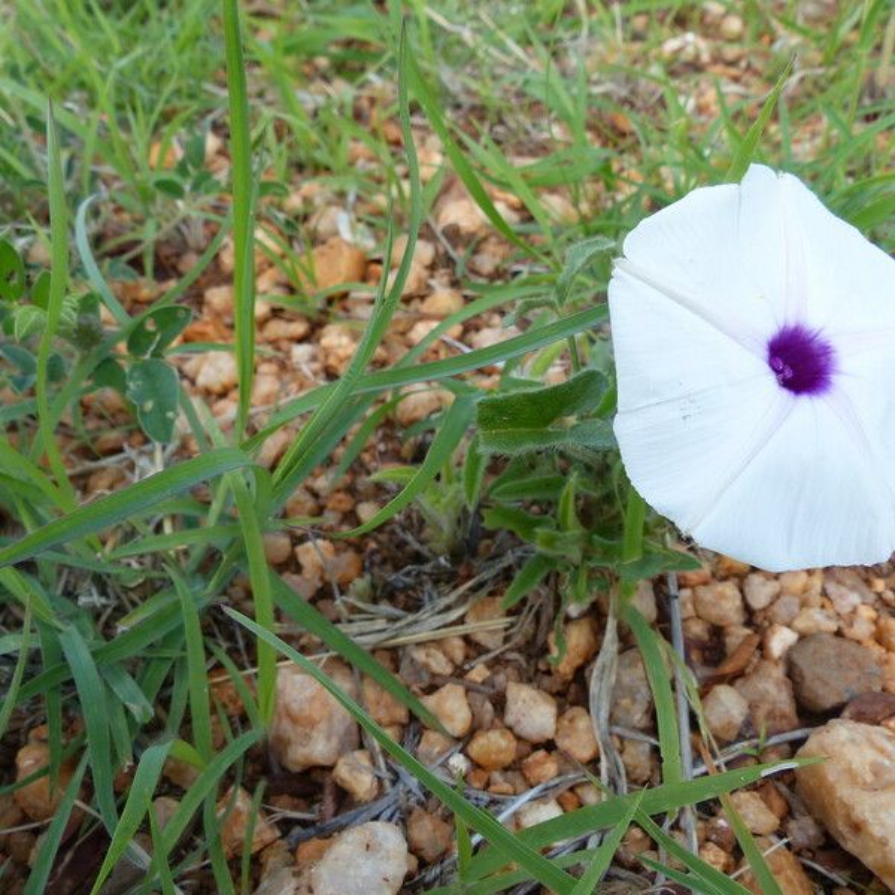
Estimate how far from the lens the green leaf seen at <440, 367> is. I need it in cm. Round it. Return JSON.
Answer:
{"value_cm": 28}
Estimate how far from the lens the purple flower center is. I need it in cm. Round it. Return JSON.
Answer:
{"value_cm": 24}
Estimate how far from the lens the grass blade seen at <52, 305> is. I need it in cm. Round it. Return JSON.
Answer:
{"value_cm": 27}
